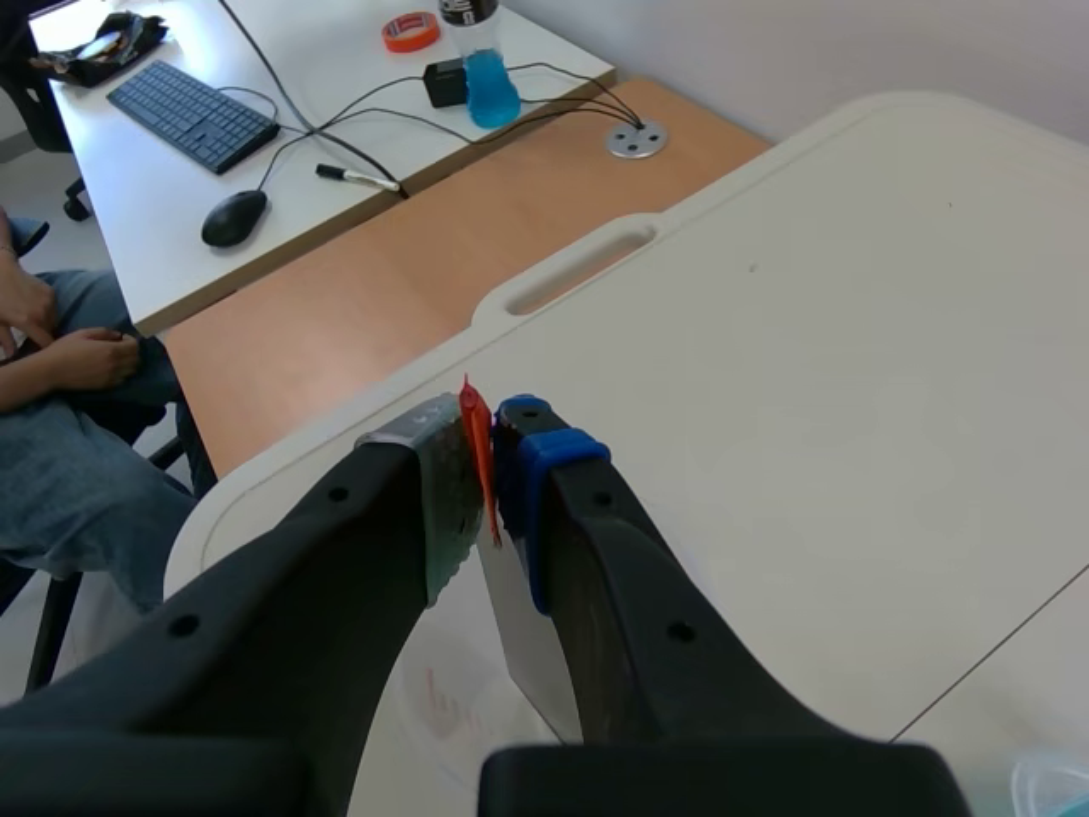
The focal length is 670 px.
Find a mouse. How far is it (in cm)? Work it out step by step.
Location: (232, 220)
Opposite edges: (216, 206), (253, 230)
Size in pixels = √((253 − 216)² + (230 − 206)²) = 44 px
Real size ≈ 5.4 cm
Depth = focal length × real size ÷ size in pixels = 670 × 5.4 ÷ 44 = 82.2 cm
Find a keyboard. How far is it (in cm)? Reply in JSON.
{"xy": [210, 126], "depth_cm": 94.9}
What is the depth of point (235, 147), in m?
0.905
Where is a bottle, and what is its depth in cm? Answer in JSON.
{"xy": [497, 92], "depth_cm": 84.0}
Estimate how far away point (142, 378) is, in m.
1.034
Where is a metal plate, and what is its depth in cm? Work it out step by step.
Location: (630, 143)
Opposite edges: (606, 139), (667, 139)
Size in pixels = 667 − 606 = 61 px
Real size ≈ 7.4 cm
Depth = focal length × real size ÷ size in pixels = 670 × 7.4 ÷ 61 = 81.3 cm
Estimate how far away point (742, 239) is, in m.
0.372
